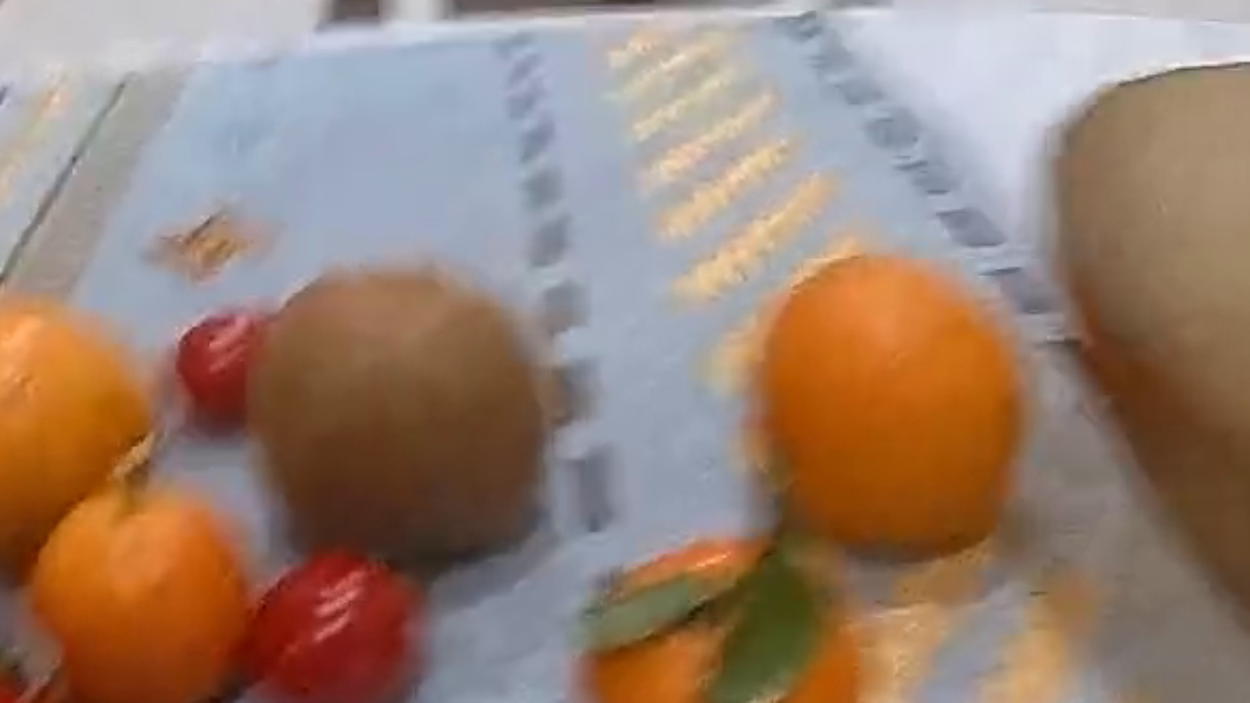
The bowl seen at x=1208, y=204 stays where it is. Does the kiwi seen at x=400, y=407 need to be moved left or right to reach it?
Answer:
right
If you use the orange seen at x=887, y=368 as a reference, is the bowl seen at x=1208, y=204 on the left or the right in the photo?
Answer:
right
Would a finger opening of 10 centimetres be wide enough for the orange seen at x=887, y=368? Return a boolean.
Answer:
true
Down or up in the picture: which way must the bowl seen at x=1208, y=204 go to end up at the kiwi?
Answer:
down
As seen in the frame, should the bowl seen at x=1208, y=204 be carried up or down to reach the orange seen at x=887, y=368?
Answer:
down
